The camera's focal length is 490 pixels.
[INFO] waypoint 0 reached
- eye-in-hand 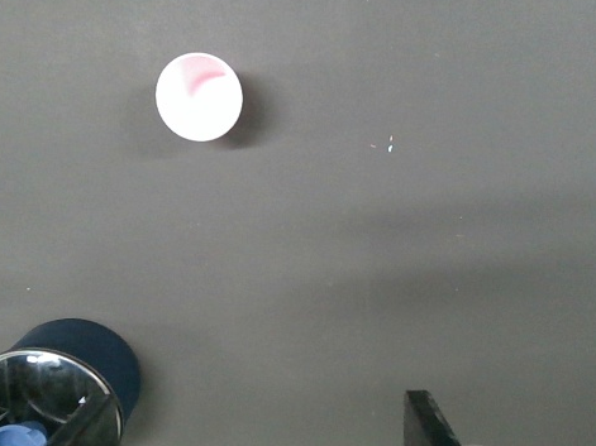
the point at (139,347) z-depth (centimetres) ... 59.2
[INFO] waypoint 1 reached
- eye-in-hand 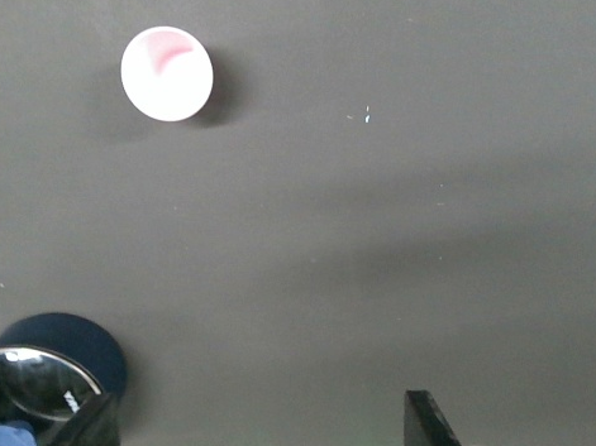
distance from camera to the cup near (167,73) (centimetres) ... 49.2
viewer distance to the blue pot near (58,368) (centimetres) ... 49.3
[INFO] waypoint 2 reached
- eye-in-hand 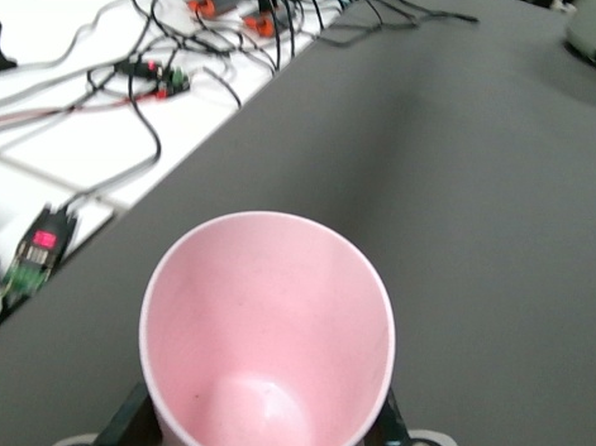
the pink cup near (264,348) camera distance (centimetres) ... 18.1
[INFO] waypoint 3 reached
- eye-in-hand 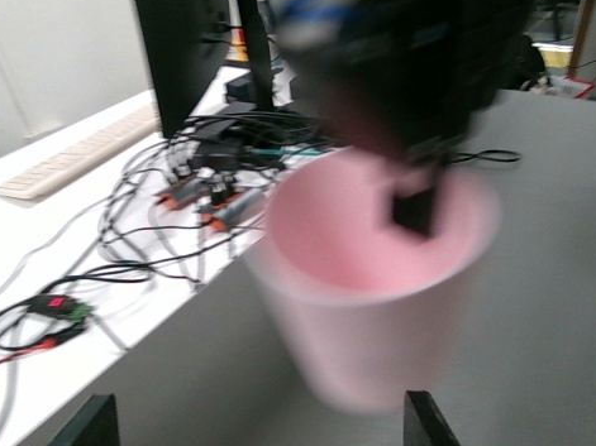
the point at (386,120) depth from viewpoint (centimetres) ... 21.4
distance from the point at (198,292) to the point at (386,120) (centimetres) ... 47.7
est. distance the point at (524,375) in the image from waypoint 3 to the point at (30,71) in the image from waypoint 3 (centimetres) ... 221.2
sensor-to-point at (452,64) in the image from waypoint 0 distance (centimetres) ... 50.7
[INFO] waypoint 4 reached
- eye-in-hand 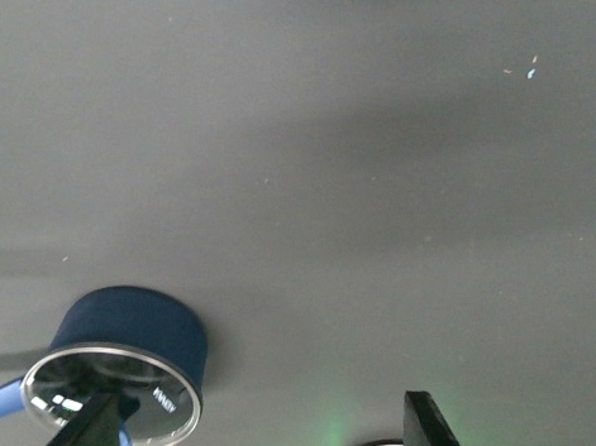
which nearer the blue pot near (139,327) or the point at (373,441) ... blue pot near (139,327)
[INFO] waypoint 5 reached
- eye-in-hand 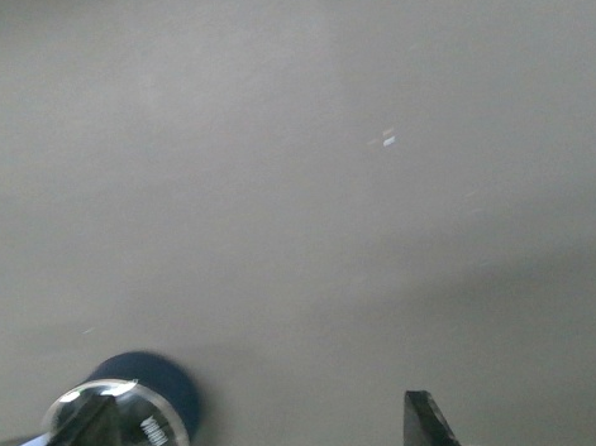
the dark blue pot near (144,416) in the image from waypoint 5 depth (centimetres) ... 56.0
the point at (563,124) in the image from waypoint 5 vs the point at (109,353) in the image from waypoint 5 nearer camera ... point at (563,124) in the image from waypoint 5
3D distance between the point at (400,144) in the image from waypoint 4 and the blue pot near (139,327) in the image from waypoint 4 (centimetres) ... 29.4
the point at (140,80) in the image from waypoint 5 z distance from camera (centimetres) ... 56.4
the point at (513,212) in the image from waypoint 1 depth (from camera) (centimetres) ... 55.8
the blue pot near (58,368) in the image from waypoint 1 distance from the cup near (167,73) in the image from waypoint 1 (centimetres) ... 32.0
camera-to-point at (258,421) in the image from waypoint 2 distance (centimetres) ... 18.0
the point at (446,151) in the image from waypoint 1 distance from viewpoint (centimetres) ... 53.2
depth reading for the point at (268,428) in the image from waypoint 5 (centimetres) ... 64.3
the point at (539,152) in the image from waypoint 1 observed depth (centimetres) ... 53.8
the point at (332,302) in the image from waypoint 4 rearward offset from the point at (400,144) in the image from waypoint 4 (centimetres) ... 10.6
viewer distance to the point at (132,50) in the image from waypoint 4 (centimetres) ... 36.8
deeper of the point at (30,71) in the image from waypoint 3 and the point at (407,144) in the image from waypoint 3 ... point at (30,71) in the image from waypoint 3
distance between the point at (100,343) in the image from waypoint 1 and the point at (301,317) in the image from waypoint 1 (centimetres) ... 23.4
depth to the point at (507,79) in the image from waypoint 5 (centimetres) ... 53.5
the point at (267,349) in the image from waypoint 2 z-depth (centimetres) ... 18.1
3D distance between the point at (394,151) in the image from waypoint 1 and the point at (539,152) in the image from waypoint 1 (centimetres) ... 16.2
